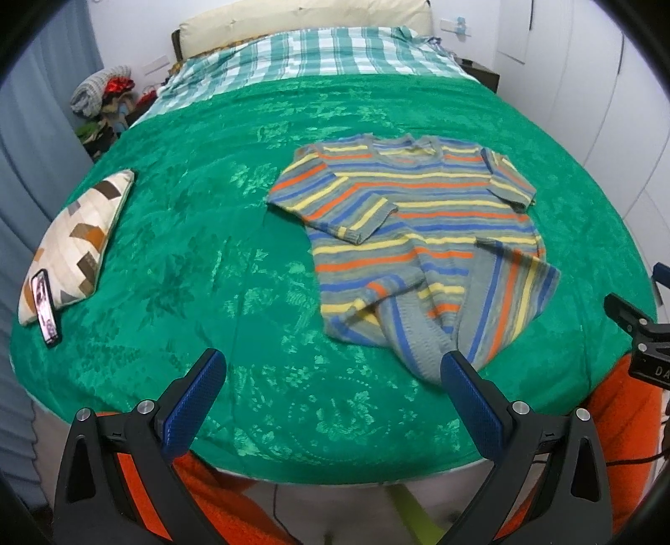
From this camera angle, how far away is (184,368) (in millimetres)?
254

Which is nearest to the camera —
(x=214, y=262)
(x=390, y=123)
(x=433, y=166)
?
(x=214, y=262)

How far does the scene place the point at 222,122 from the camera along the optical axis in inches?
24.40

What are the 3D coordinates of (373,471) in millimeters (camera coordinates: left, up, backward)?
(-43, -197, -208)

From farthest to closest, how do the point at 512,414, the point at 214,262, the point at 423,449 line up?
the point at 214,262 > the point at 423,449 > the point at 512,414

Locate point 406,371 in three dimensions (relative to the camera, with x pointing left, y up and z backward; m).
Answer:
(-0.078, -0.097, -0.248)

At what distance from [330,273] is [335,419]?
16.6 centimetres

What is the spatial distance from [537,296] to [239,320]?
1.236ft

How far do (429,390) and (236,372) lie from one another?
0.667ft

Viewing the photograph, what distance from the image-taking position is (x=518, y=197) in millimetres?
342

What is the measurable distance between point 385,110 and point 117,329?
28.95 inches

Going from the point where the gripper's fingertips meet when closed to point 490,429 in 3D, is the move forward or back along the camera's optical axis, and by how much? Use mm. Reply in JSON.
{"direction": "back", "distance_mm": 67}

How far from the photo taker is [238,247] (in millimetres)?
343

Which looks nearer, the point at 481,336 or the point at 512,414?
the point at 512,414

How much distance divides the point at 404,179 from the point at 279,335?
1.046 ft

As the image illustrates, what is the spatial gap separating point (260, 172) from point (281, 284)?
9.79 inches

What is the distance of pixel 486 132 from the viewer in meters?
0.498

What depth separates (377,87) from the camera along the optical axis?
26.71 inches

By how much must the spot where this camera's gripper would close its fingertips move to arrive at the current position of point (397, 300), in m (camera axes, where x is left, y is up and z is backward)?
(-0.071, 0.010, -0.139)

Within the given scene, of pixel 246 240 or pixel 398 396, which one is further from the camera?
pixel 246 240

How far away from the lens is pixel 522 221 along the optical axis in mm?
340

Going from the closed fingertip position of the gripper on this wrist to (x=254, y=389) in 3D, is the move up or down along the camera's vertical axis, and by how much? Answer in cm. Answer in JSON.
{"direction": "down", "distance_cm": 8.2}

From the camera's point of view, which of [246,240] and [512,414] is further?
[246,240]

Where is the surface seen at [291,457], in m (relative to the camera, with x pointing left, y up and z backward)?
(0.039, -0.181, -0.215)

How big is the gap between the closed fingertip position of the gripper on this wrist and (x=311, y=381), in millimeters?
139

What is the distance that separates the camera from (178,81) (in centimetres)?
101.3

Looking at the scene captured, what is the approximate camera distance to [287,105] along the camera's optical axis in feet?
2.042
